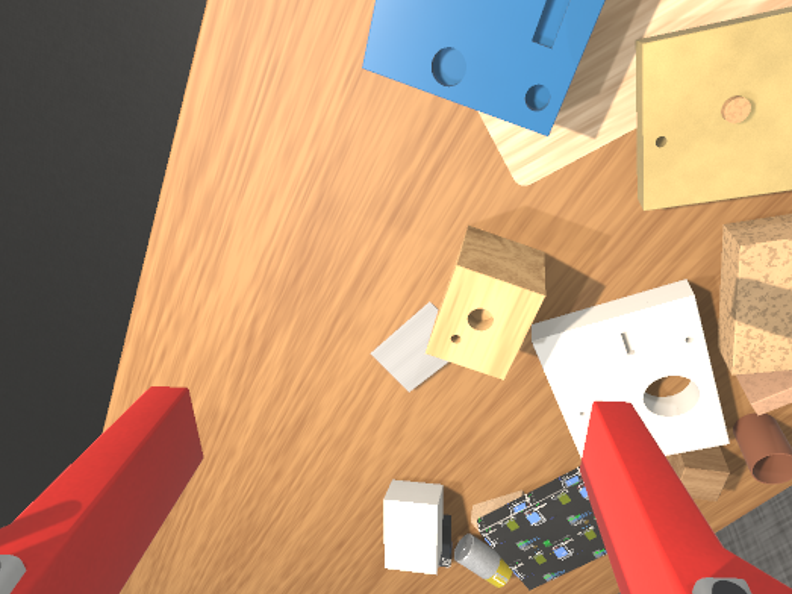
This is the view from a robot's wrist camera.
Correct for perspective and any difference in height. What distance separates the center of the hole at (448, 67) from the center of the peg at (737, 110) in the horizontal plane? ~0.167 meters
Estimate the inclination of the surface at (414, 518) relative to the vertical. ~73°
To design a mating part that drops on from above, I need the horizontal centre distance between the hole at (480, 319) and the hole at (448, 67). ~0.155 meters
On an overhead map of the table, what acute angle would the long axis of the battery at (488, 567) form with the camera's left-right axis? ~37°
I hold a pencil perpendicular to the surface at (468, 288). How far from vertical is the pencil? ~0°
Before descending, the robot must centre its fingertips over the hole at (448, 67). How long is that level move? ~0.050 meters
